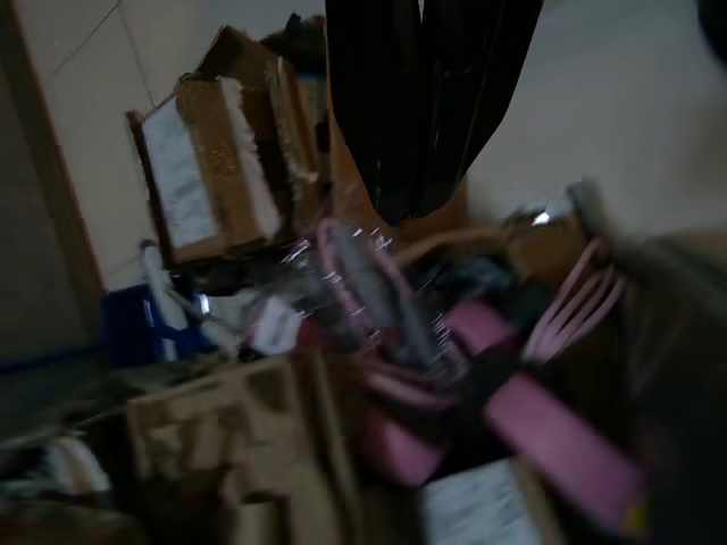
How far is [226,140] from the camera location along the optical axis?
2.025ft

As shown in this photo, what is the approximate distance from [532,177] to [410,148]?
1.968 feet

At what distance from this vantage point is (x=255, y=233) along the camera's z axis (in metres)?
0.64

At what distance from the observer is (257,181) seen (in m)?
0.63

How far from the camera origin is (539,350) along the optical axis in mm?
404

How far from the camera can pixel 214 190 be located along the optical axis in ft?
2.01

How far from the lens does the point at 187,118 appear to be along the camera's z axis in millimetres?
603

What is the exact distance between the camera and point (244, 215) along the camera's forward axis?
2.078 feet

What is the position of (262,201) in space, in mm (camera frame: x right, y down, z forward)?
(-142, -111, 636)

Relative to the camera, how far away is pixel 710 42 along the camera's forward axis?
52.8 centimetres

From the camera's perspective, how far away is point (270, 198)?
2.104 feet

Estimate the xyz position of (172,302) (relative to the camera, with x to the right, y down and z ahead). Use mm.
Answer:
(-399, 46, 934)

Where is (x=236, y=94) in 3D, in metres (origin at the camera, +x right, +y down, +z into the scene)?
(-0.175, -0.256, 0.618)
